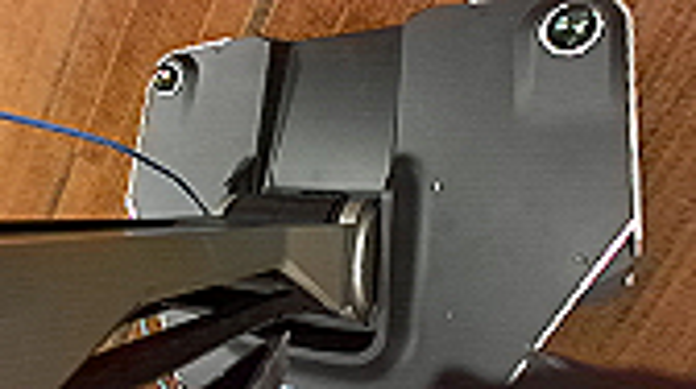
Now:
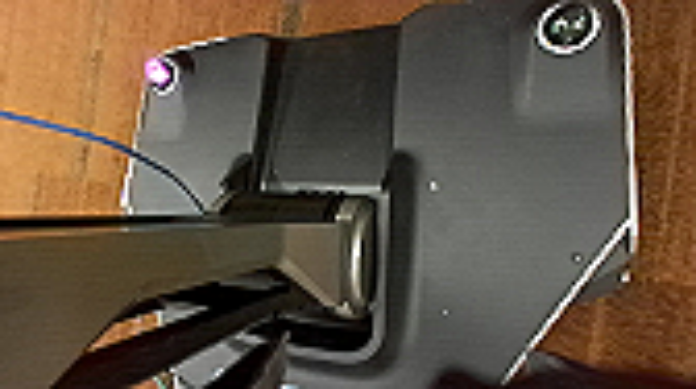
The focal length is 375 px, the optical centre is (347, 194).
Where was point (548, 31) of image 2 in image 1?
moved
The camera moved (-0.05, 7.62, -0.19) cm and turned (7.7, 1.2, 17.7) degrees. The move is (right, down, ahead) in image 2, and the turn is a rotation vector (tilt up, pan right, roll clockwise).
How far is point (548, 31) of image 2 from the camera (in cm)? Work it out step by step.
In image 1: it moved, so can't triangulate
Estimated depth ≈ 37.8 cm
